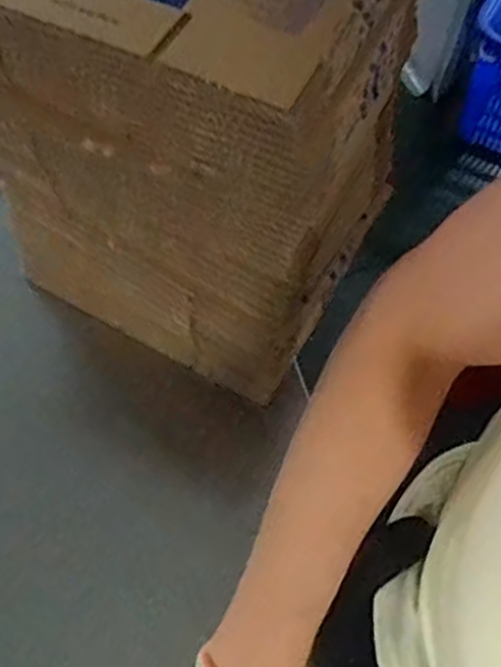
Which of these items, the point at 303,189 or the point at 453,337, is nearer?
the point at 453,337

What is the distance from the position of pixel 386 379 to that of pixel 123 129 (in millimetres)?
248

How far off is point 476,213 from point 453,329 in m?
0.054

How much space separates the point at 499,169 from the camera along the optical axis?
192.0 cm

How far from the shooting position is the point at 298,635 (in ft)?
1.280

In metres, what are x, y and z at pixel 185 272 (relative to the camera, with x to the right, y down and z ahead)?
(-0.057, -0.054, 0.605)

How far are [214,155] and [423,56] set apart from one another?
1588mm

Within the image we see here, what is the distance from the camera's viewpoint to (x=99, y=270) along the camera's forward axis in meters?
0.684

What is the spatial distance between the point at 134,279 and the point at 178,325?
6.3 cm

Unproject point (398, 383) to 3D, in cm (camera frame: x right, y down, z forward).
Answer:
(7.6, 2.5, 36.5)

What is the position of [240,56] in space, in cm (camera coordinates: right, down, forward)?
(-0.5, -15.6, 38.3)

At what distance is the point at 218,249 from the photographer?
55.1 centimetres

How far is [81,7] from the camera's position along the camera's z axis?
399 mm

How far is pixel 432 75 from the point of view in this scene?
1840 mm

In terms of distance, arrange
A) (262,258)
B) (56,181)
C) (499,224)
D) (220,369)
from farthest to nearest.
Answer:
(220,369) > (56,181) > (262,258) > (499,224)

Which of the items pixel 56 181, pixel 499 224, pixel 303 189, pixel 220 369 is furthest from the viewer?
pixel 220 369

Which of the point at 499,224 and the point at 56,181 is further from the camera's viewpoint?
the point at 56,181

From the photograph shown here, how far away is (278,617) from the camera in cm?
39.2

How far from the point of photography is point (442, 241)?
33.8 centimetres

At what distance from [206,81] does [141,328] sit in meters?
0.384

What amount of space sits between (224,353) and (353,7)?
35.3 centimetres

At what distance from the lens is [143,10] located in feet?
1.304

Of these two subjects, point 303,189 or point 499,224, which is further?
point 303,189
